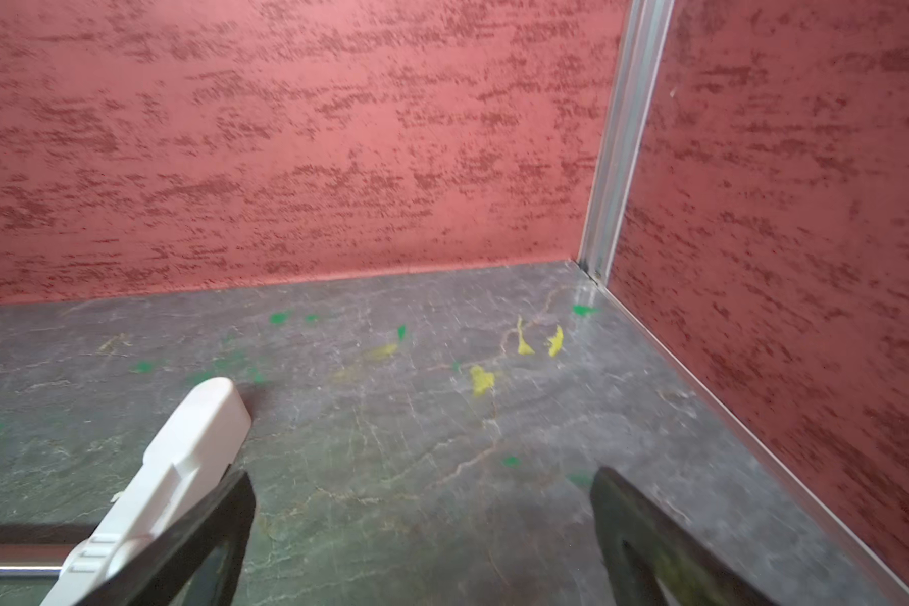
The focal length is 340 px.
[request] Project the fingertip-to-white end clip at (191, 451) vector onto the approach axis: how long is it? Give it in centimetres. Roughly is fine. Digits only.
[reply] 9
[request] Is it a move to the right to line the TCP up with the white end clip at (191, 451)? Write 1 for yes and 0 for no.
[reply] 0
